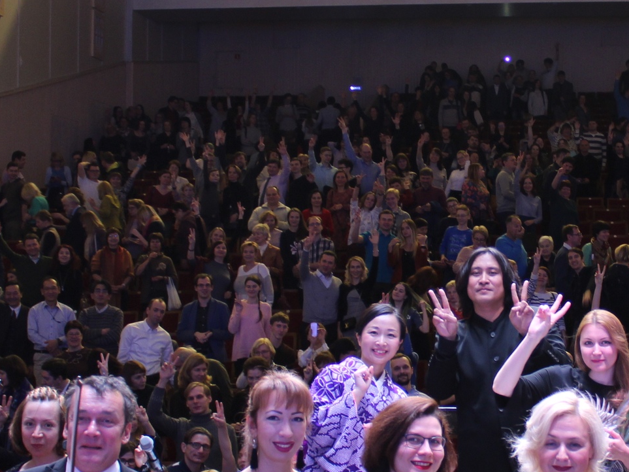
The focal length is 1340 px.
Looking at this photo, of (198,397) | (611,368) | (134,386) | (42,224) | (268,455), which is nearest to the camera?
(268,455)

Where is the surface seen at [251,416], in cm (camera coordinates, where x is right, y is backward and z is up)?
(-15, -341, -45)

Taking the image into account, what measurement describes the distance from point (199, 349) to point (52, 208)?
14.9 feet

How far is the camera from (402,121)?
1672cm

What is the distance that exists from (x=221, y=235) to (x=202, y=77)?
10.9m

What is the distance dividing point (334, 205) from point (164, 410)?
4365 millimetres

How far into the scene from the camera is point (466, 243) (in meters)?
10.9

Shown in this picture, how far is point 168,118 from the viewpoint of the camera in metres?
17.5

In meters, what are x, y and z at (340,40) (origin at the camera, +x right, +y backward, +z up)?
(0.42, -21.07, 3.05)

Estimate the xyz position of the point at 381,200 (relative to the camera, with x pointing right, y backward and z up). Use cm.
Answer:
(57, -1148, 30)

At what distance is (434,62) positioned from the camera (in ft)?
66.2

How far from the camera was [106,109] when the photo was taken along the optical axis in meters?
18.7

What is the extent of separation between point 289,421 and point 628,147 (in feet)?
38.5

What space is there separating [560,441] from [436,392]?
51.0 inches

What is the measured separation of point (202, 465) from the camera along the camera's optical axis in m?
6.94

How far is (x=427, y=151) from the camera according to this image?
15.7 m

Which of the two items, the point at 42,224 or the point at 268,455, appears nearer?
the point at 268,455

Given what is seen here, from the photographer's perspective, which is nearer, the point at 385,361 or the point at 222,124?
the point at 385,361

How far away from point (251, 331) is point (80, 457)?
20.1ft

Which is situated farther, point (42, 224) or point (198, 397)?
point (42, 224)

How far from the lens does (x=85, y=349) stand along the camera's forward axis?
9421 millimetres

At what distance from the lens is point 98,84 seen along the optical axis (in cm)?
1848

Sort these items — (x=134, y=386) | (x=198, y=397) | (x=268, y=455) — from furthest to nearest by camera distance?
(x=134, y=386) > (x=198, y=397) > (x=268, y=455)
